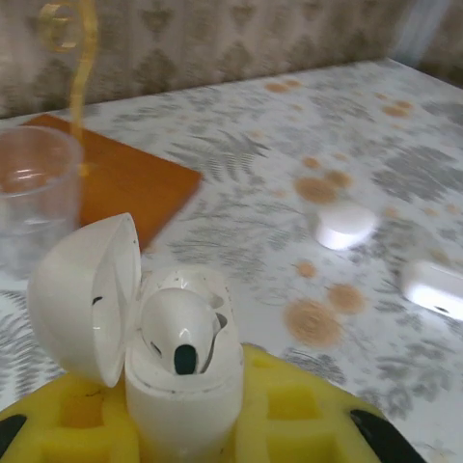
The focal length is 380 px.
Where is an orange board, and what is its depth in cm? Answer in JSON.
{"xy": [129, 178], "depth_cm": 36.2}
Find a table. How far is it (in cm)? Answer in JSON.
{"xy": [275, 125], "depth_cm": 50.4}
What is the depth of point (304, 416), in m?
0.07
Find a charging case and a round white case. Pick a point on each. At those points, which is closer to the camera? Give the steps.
Charging case: pixel (182, 386), depth ≈ 5.6 cm
Round white case: pixel (344, 224), depth ≈ 32.7 cm
Comparison: 5.6 < 32.7
Closer: charging case
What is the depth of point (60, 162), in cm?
27.9
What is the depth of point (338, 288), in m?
0.31
